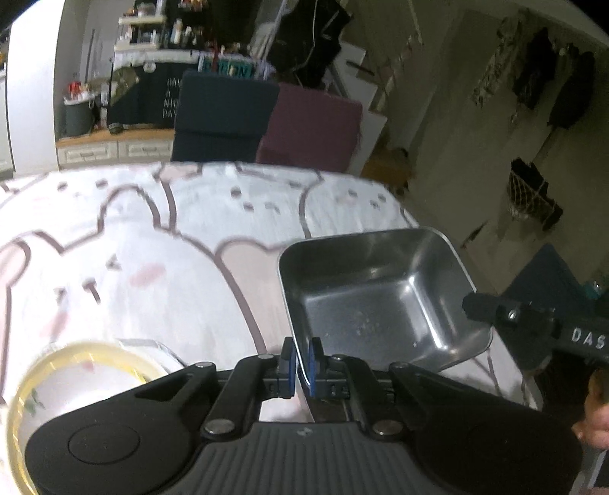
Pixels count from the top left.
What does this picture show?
A black gripper reaches over a table with a cartoon-print cloth, where a metal tray and a yellow-rimmed round dish sit, with chairs, shelves and hanging clothes in the room behind.
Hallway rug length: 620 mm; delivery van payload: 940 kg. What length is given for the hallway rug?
620 mm
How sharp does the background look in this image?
The background looks somewhat soft and lacks fine detail.
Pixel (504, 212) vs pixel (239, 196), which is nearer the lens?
Pixel (239, 196).
